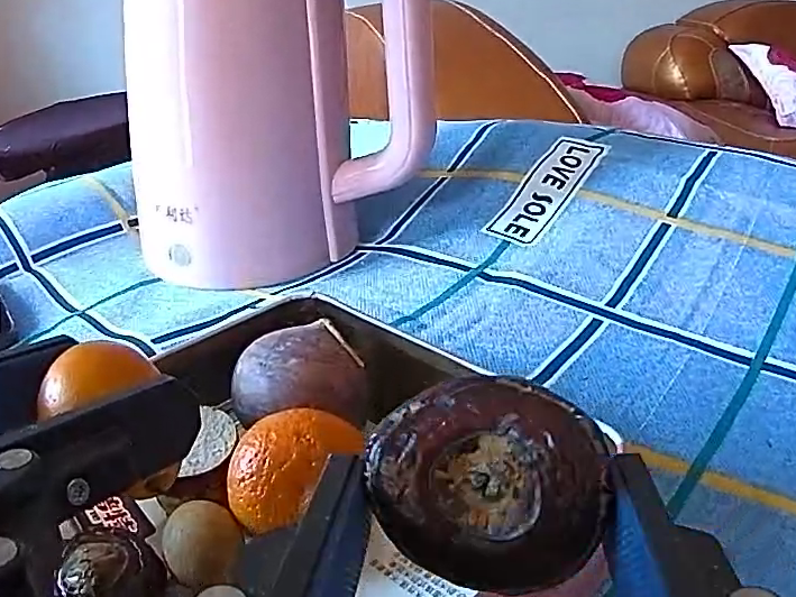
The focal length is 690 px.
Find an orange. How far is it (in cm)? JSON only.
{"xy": [281, 453], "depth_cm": 18.5}
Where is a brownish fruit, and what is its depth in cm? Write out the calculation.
Position in the image: (305, 363)
Endpoints: (234, 372), (366, 373)
Size in the image = √((366 − 234)² + (373 − 372)²) = 132 px
Real size ≈ 4.5 cm
Distance from the camera = focal length × real size / size in the image = 690 × 4.5 / 132 = 23.5 cm
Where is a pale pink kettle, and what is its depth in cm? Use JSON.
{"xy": [249, 185], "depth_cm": 35.0}
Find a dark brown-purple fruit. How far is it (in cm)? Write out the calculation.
Position in the image: (486, 474)
Endpoints: (366, 485), (606, 485)
Size in the image = 606 − 366 = 240 px
Real size ≈ 3.9 cm
Distance from the camera = focal length × real size / size in the image = 690 × 3.9 / 240 = 11.2 cm
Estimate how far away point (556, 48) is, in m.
2.385
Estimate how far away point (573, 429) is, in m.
0.109
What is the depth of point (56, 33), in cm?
179.1
